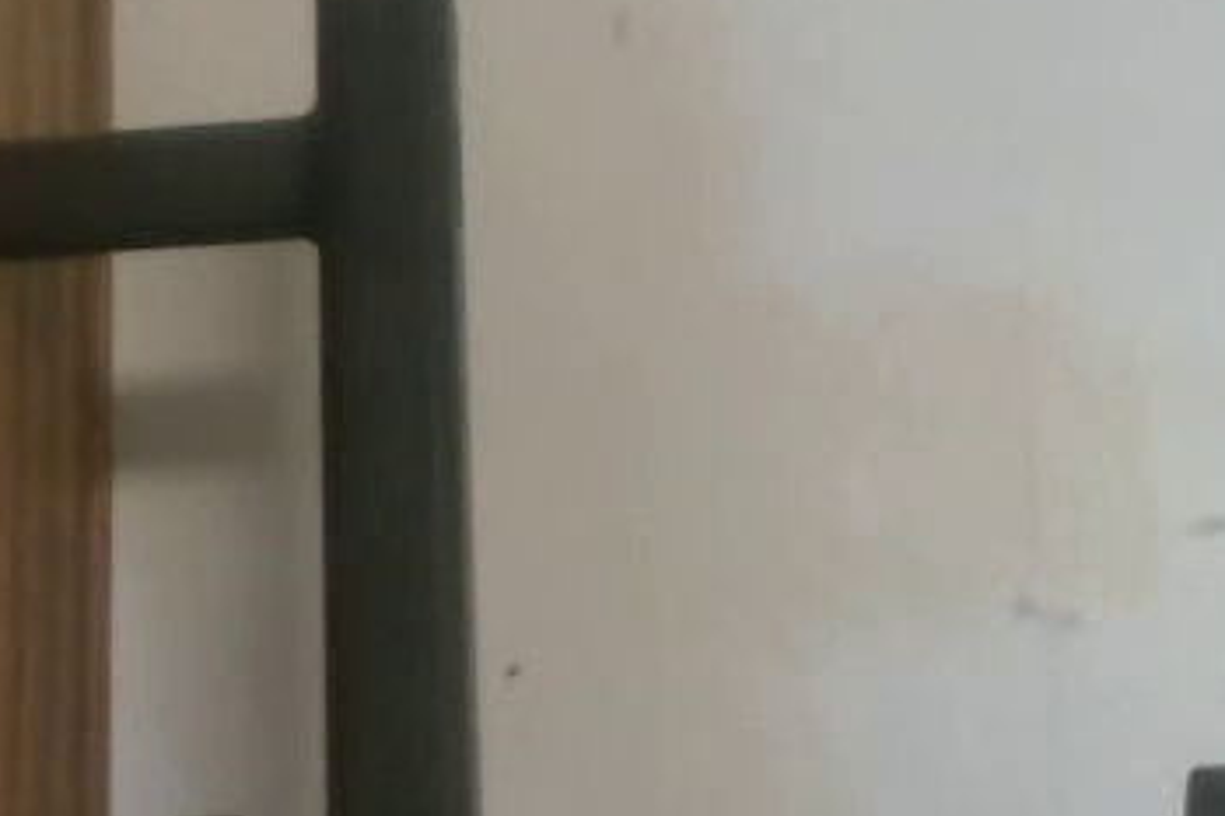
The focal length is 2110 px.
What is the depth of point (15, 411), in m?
0.25
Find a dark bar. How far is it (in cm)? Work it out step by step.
Position in the image: (229, 183)
Opposite edges: (132, 135), (140, 247)
Apparent size = sqrt((140 - 132)^2 + (247 - 135)^2) = 112 px
Actual size ≈ 1.3 cm
Depth = focal length * actual size / apparent size = 2110 * 1.3 / 112 = 24.5 cm
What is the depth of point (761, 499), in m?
0.28
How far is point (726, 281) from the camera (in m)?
0.29
